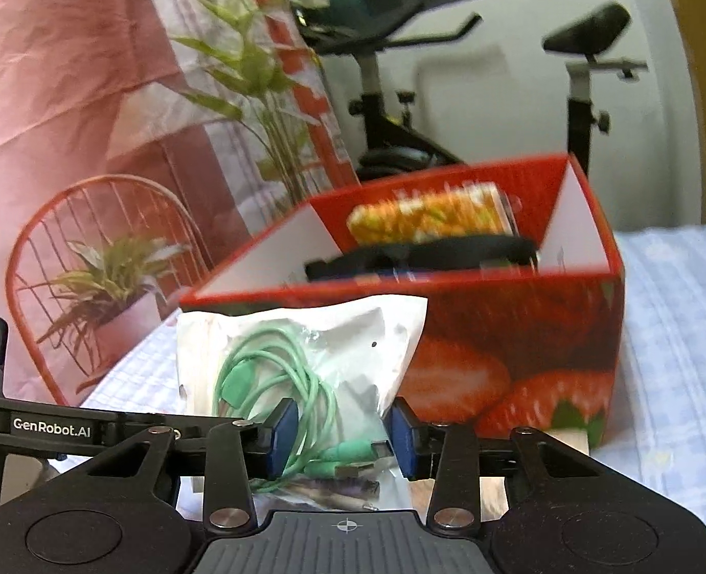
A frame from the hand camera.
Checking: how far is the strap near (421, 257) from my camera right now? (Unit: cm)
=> about 31.1 cm
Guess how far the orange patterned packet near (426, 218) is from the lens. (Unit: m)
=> about 0.382 m
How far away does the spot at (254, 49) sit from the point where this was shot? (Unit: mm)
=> about 793 mm
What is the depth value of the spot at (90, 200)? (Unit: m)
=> about 0.559 m
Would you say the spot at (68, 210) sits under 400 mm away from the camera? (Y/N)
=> N
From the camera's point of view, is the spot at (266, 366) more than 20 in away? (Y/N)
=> N
